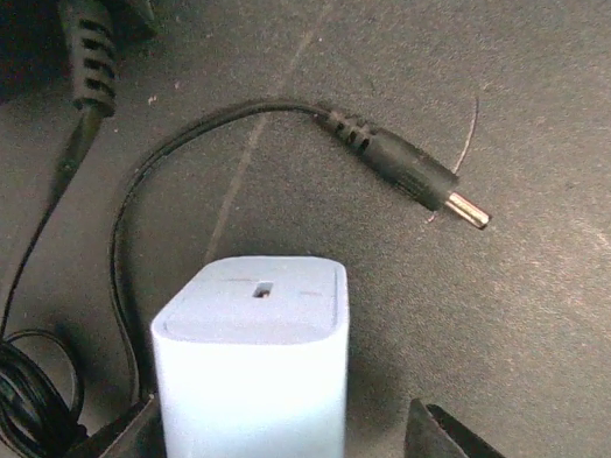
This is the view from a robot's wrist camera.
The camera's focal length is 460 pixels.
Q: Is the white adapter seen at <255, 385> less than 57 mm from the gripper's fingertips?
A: Yes
